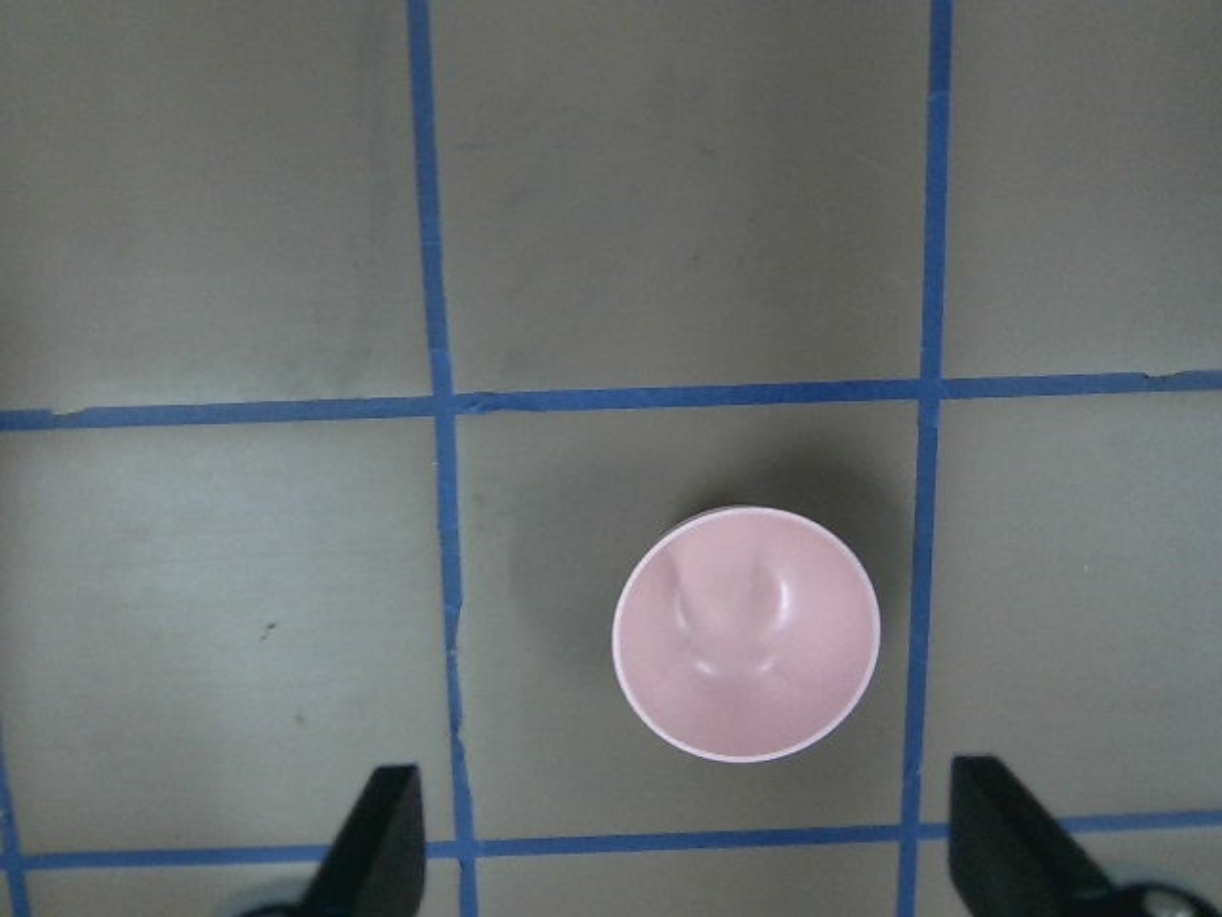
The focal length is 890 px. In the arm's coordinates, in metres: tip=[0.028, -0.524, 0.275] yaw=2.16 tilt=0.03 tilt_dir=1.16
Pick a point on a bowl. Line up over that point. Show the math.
Bowl: at (745, 629)
Going straight down, the gripper lands at: (635, 506)
Error right in the image: about 0.055 m
Error up in the image: about -0.064 m
Image right, in the arm's axes = (cos(yaw), sin(yaw)) = (cos(2.16), sin(2.16)) = (-0.556, 0.831)
Image up, in the arm's axes = (-sin(yaw), cos(yaw)) = (-0.831, -0.556)
Move = error right * image right + error up * image up = 0.055 * (-0.556, 0.831) + (-0.064) * (-0.831, -0.556) = (0.023, 0.081) m
Target = tip + move = (0.028, -0.524) + (0.023, 0.081) = (0.051, -0.443) m
Distance to move = sqrt(0.023^2 + 0.081^2) = 0.084 m
Lined up before moving (within 0.02 m)? 0.084 >= 0.02, so no
